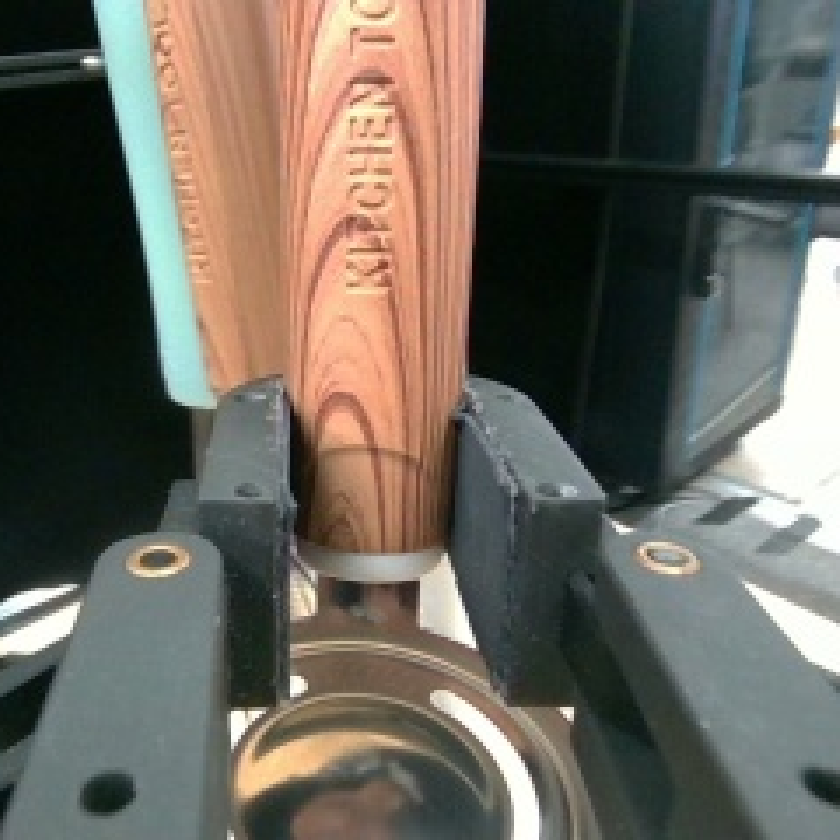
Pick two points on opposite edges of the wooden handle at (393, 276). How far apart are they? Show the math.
Actual size ≈ 2.3 cm
Edge pixels: (288, 276), (467, 276)
Apparent size = 467 − 288 = 179 px
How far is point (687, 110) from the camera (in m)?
1.29
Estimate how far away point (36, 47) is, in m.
1.01
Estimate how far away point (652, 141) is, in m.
1.33
